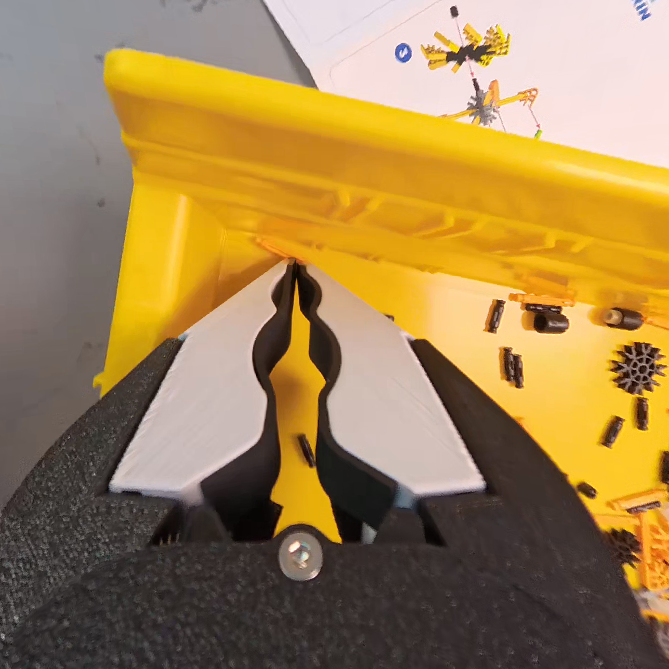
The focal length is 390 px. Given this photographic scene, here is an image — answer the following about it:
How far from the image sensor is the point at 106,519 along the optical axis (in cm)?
5.9

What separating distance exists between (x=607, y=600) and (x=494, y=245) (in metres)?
0.070

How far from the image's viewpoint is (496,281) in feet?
0.516

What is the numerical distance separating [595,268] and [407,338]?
0.173ft

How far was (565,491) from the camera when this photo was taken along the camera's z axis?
70 mm

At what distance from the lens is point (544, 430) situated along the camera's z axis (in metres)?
0.182

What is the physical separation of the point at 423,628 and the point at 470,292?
0.136 meters

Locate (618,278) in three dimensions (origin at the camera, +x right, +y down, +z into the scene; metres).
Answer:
(0.077, -0.016, 0.113)

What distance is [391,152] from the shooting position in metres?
0.061

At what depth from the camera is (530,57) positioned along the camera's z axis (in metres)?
0.155

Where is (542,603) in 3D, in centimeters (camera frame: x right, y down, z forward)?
(2.6, 3.4, 5.6)

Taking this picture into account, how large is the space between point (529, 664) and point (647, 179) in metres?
0.068

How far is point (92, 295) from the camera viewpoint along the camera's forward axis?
147mm

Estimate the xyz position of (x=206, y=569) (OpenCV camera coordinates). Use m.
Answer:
(-0.017, 0.030, 0.052)

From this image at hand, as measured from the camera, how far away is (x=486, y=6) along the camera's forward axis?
0.148 m

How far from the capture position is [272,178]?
7.6 cm
